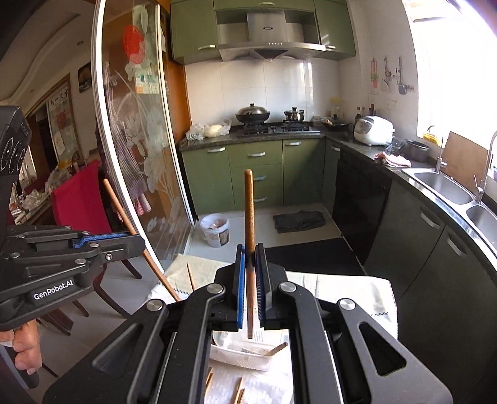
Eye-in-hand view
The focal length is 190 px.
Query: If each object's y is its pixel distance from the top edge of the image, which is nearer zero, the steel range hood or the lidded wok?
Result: the steel range hood
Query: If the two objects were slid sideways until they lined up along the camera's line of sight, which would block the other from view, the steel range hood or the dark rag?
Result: the steel range hood
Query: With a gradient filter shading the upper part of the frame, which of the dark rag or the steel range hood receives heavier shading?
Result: the steel range hood
